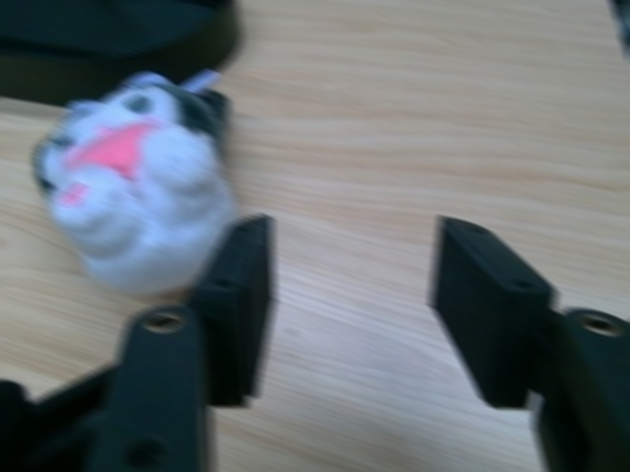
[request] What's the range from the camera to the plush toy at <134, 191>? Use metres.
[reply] Around 0.123 metres
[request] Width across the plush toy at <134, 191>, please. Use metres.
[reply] Around 0.049 metres
